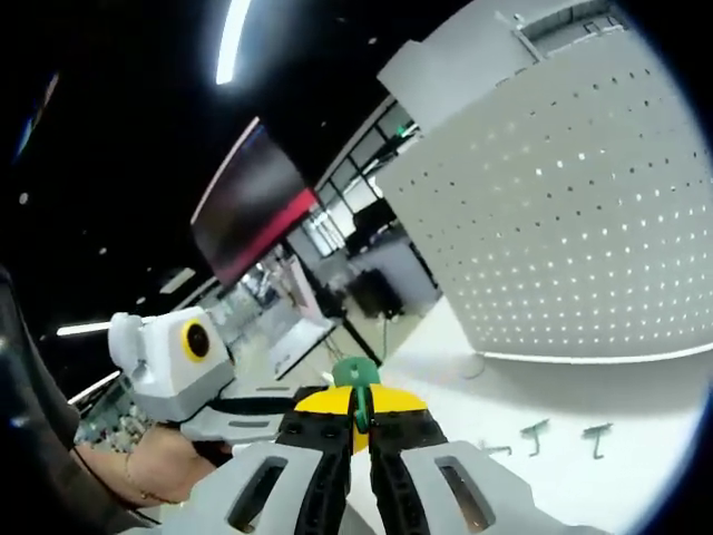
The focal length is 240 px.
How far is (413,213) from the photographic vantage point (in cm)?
32.1

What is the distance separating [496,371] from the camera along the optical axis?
0.336 m

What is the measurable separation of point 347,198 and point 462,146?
17.362 ft

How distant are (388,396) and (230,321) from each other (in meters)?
5.863

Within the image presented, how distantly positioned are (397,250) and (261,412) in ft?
7.758

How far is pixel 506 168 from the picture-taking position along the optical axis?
18.7 cm

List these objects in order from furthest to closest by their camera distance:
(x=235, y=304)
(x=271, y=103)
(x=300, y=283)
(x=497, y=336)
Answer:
1. (x=235, y=304)
2. (x=271, y=103)
3. (x=300, y=283)
4. (x=497, y=336)

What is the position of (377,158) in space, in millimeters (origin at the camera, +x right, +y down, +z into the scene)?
(301, -2189, 4028)

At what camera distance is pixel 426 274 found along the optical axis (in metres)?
2.405

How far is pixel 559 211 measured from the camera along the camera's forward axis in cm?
16.6

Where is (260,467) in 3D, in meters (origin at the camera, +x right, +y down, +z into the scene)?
(-0.028, 0.053, 0.045)

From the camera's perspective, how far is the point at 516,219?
0.212 m

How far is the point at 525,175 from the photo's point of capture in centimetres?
17.6

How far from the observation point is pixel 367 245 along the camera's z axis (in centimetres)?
295.3

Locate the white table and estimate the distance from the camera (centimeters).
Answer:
(469, 396), 33.1 centimeters

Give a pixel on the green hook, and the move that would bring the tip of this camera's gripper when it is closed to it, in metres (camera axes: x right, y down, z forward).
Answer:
(357, 378), offset (-0.013, -0.001, -0.010)

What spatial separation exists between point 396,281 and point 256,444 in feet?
8.643

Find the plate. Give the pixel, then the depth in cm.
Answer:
(557, 245), 18.7 cm

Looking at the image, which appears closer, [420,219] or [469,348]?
[420,219]

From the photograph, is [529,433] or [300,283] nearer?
[529,433]
